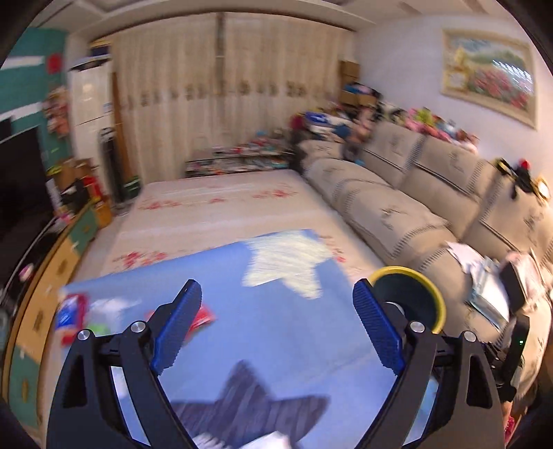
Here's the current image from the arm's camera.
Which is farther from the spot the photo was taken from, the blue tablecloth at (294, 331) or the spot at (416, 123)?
the spot at (416, 123)
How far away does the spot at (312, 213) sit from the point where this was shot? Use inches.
approx. 64.9 inches
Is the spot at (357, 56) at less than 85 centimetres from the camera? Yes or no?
no
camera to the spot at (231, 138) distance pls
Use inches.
approx. 101.4 inches
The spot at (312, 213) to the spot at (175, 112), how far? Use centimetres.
approx. 200.6 centimetres
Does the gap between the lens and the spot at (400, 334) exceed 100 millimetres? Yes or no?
no
